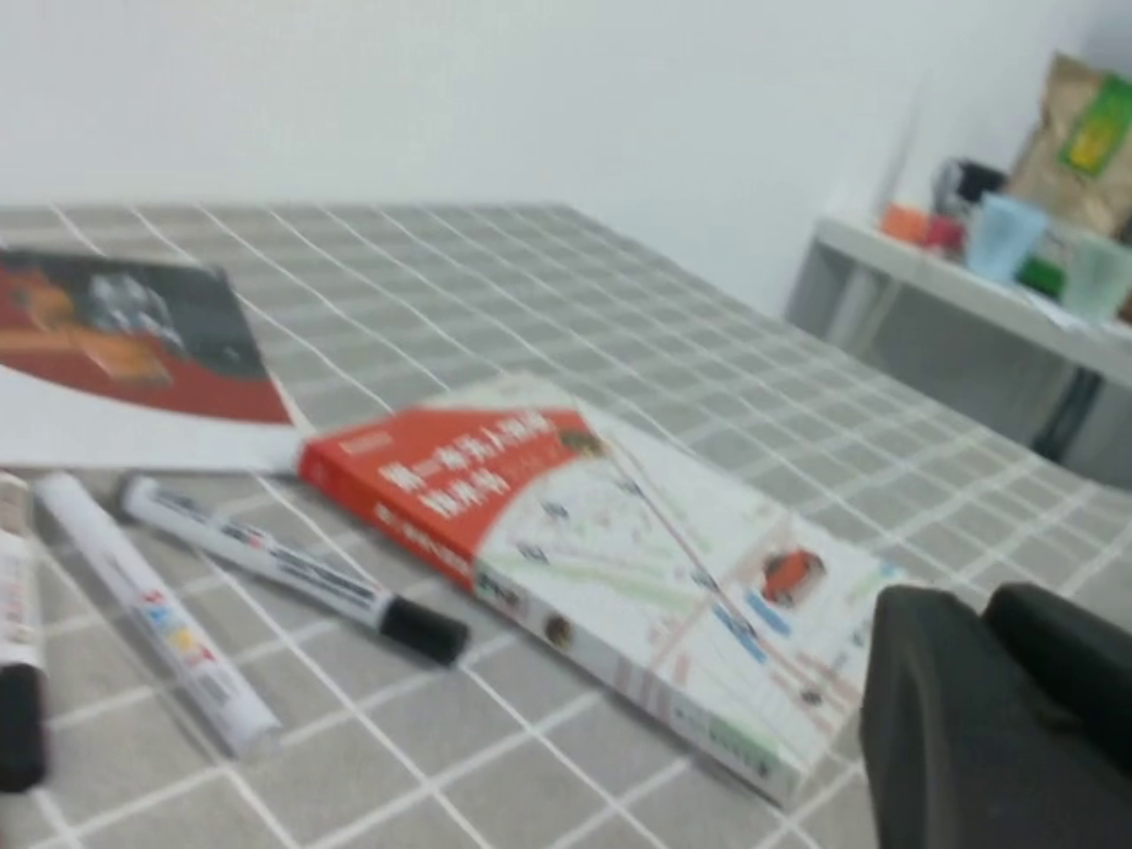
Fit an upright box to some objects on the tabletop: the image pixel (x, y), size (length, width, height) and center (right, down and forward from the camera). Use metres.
1. marker pen: [246, 726]; [0.147, 0.013, 0.015]; [-0.142, 0.061, 0.360] m

